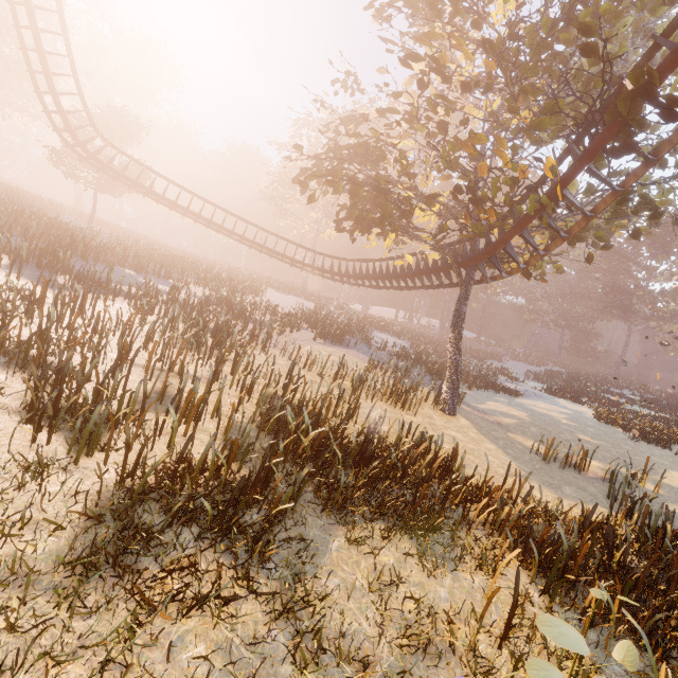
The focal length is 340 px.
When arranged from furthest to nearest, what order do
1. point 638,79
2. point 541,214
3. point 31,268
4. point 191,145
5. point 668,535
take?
point 191,145
point 31,268
point 541,214
point 668,535
point 638,79

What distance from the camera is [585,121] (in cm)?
933

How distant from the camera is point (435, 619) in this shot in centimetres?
493

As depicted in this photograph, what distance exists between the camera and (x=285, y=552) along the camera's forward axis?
17.4 ft

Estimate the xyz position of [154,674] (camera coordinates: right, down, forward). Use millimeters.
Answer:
(-1797, 3259, 3295)

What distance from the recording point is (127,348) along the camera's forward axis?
8539 millimetres

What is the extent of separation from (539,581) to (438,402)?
10.4 meters

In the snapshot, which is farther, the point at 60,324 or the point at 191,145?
the point at 191,145

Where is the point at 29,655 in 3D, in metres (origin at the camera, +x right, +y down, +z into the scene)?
(-2.71, 2.76, 2.96)

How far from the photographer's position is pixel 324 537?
5.93 meters

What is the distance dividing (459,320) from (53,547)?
50.2 feet

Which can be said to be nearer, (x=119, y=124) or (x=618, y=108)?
(x=618, y=108)

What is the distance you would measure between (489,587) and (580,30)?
1126 cm

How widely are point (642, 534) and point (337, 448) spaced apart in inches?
317

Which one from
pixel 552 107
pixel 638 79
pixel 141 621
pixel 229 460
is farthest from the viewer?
pixel 552 107

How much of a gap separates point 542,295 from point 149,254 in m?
78.7

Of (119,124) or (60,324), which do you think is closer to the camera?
(60,324)

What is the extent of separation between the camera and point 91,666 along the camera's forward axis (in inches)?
124

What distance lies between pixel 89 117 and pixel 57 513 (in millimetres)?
25004

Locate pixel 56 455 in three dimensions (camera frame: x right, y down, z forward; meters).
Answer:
(-4.10, 1.68, 4.92)

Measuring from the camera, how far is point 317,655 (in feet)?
13.2

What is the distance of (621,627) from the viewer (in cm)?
550

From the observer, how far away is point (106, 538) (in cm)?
405
